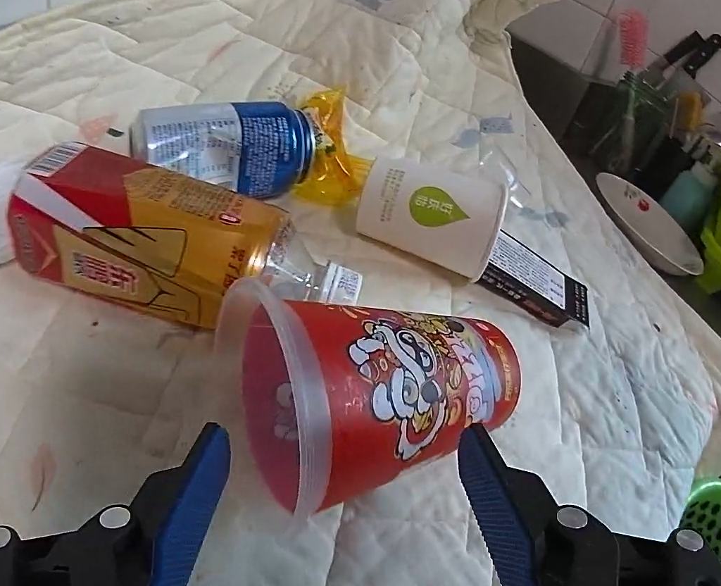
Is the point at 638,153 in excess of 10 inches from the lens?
yes
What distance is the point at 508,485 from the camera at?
It's 3 inches away.
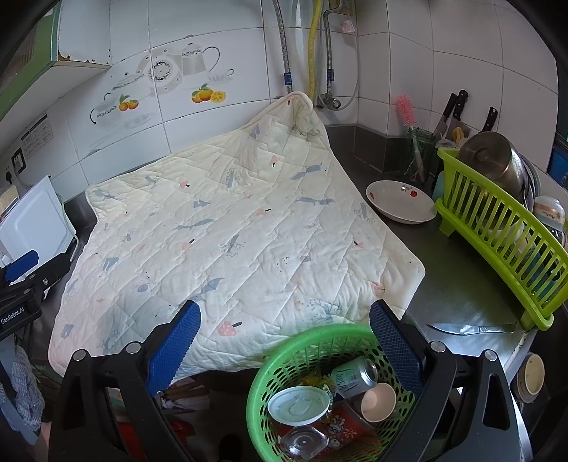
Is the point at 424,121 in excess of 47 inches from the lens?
no
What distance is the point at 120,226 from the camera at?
It's 20 inches away.
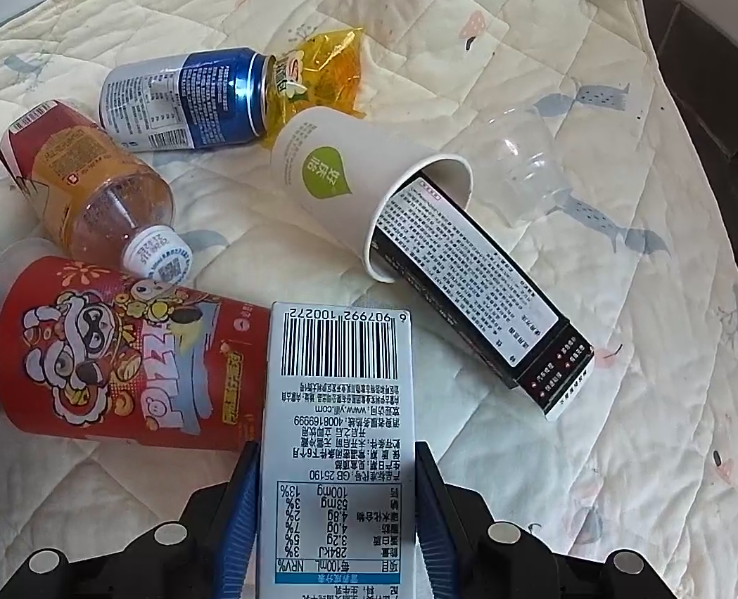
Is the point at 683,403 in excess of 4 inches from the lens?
yes
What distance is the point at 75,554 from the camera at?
It's 5 inches away.
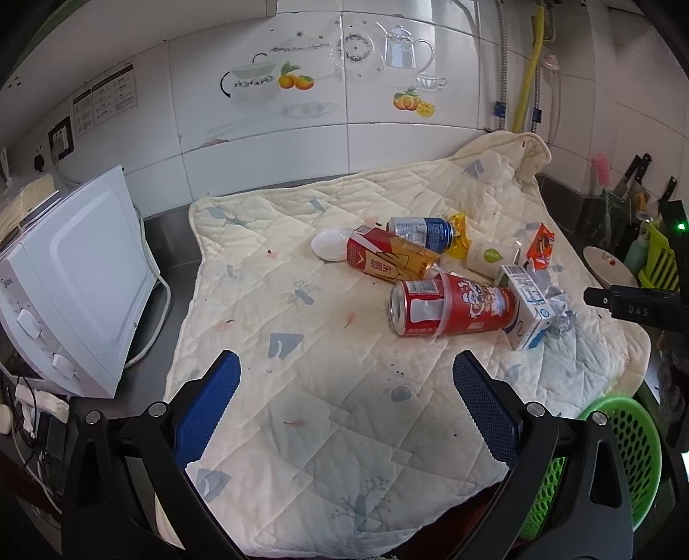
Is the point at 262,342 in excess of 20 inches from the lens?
no
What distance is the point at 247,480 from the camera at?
It's 7 inches away.
